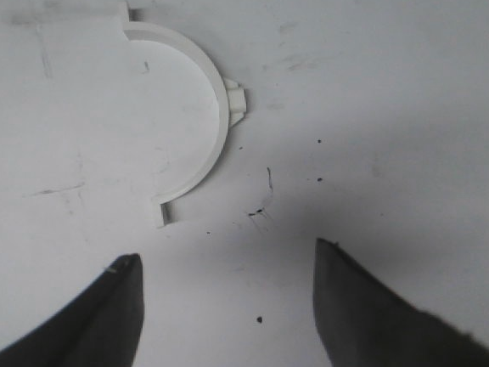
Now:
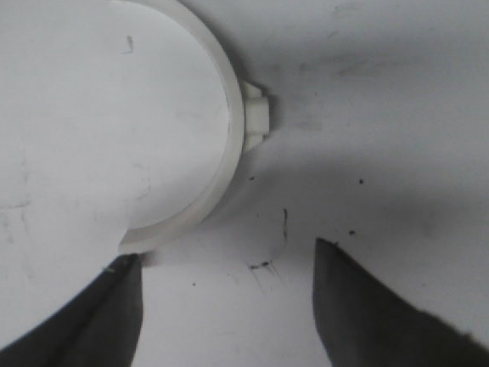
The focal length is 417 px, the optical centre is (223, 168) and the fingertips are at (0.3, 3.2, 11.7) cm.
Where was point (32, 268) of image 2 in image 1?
[87, 233]
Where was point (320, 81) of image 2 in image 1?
[278, 75]
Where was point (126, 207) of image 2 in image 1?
[153, 179]
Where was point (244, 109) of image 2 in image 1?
[227, 96]
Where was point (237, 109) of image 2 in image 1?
[223, 99]
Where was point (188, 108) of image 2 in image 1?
[189, 104]
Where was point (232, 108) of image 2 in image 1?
[220, 100]
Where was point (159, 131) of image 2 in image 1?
[170, 122]
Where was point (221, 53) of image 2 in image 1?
[208, 62]
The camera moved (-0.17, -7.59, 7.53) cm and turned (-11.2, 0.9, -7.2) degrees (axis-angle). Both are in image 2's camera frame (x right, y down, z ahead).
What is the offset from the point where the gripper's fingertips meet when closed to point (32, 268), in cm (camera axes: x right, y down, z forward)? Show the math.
Match in image 1: (87, 233)
Lens distortion: small
Without the rotation = (87, 233) rotated by (11.2, -0.9, 7.2) degrees = (79, 133)
Disparity in y = 133 - 268 = -135 px
Pixels from centre = 133 - 168 = -35 px
Depth = (focal length * move down - pixels from centre * move ahead) / disparity = (417 * (-7.59) - (-35) * 7.53) / (-135) = (-3165.03 - (-263.55)) / (-135) = -2901.48 / (-135) = 21.5 cm
Right of the camera = (x - centre x) * depth / focal length = (32 - 223) * 21.5 / 417 = -9.8 cm
Down from the camera = (y - centre y) * depth / focal length = (268 - 168) * 21.5 / 417 = 5.2 cm
From the fingertips = (right, down, depth) - fingertips = (-9.8, 5.2, 21.5) - (0.3, 3.2, 11.7) = (-10.1, 2.0, 9.8) cm
Between the fingers? no
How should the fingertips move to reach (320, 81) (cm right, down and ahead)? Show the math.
Match in image 1: (278, 75)
Lens distortion: small
Without the rotation = (278, 75) rotated by (11.2, -0.9, 7.2) degrees = (292, -7)
Disparity in y = -7 - 81 = -88 px
Pixels from centre = -7 - 168 = -175 px
Depth = (focal length * move down - pixels from centre * move ahead) / disparity = (417 * (-7.59) - (-175) * 7.53) / (-88) = (-3165.03 - (-1317.75)) / (-88) = -1847.28 / (-88) = 21.0 cm
Right of the camera = (x - centre x) * depth / focal length = (320 - 223) * 21.0 / 417 = 4.9 cm
Down from the camera = (y - centre y) * depth / focal length = (81 - 168) * 21.0 / 417 = -4.4 cm
From the fingertips = (right, down, depth) - fingertips = (4.9, -4.4, 21.0) - (0.3, 3.2, 11.7) = (4.6, -7.6, 9.3) cm
Between the fingers? no
